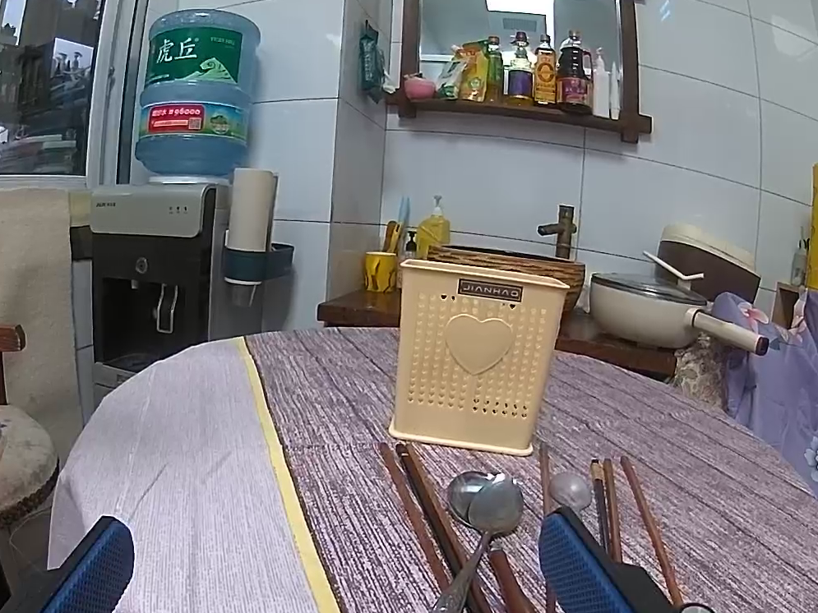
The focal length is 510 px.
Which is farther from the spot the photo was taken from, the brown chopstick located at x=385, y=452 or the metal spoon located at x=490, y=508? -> the brown chopstick
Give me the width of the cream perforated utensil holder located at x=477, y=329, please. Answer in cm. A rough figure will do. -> 13 cm
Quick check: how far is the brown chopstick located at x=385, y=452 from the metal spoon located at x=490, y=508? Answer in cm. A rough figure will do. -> 12 cm
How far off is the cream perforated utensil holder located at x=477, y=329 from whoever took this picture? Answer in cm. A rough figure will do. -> 40 cm
